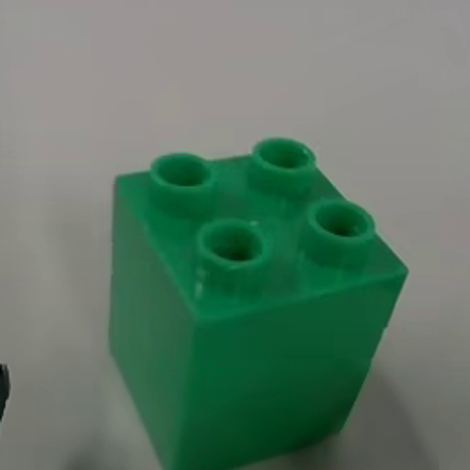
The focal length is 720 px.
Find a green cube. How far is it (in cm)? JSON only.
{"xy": [252, 313], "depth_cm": 9.1}
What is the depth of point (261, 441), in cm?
11.2
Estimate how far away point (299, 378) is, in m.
0.104
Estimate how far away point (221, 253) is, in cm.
9.7
